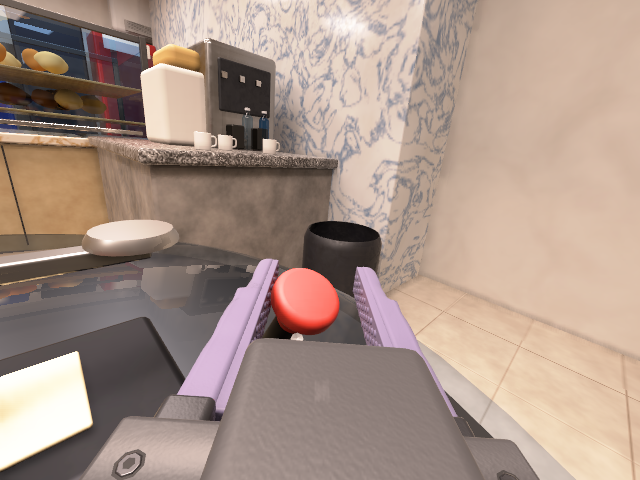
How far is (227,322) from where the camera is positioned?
0.101 metres

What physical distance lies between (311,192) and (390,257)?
74.9cm

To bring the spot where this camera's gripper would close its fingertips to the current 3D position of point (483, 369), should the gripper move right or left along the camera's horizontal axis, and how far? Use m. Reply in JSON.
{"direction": "right", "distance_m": 0.853}

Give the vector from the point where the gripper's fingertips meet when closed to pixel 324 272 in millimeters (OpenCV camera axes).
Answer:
(27, 160, 1363)

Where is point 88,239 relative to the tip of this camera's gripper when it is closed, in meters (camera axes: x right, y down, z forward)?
(-0.172, -0.022, 0.038)

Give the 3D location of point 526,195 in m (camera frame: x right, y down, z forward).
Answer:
(1.397, -0.301, 1.850)

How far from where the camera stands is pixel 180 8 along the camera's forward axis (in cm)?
348.8

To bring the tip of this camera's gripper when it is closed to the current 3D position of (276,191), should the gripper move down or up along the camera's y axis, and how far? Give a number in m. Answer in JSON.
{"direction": "up", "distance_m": 0.340}

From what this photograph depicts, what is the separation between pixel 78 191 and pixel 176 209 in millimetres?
1631

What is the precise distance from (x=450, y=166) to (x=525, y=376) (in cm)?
149.1

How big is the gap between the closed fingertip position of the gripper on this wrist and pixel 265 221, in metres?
1.678

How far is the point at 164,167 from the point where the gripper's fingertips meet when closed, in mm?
1405

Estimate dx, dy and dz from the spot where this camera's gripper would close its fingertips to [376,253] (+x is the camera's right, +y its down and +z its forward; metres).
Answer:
(0.325, 0.055, 1.395)

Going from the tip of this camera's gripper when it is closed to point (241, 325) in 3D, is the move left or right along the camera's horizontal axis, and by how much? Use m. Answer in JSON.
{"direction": "left", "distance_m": 0.027}

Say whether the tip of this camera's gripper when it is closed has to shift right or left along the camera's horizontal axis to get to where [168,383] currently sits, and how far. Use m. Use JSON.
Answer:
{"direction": "left", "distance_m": 0.135}

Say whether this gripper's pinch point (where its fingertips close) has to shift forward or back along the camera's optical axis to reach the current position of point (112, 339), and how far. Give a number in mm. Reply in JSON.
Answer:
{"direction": "forward", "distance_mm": 127}

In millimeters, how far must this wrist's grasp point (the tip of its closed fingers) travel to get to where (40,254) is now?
199

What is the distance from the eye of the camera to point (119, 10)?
162.80 inches

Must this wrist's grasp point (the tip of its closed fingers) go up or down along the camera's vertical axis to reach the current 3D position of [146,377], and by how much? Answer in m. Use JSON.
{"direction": "down", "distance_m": 0.105}

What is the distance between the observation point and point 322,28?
1949mm
